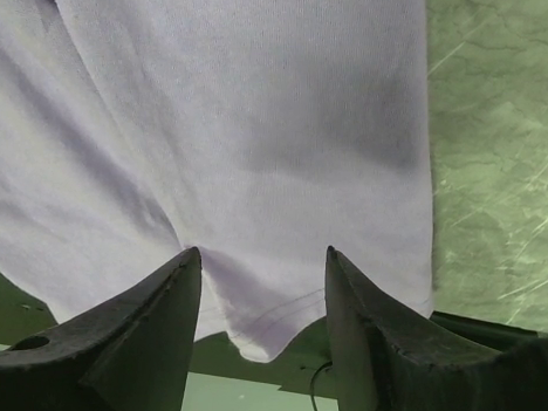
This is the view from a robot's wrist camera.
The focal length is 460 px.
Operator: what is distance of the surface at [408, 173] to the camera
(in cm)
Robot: 19.5
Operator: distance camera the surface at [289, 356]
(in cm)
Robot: 30.8
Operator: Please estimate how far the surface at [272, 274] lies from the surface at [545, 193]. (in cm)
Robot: 13.2
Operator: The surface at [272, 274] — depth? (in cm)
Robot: 23.5
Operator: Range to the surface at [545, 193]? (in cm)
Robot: 20.4
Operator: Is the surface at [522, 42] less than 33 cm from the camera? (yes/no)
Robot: Yes
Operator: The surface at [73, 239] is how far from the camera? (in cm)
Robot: 22.4
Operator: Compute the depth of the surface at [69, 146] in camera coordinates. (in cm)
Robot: 18.7
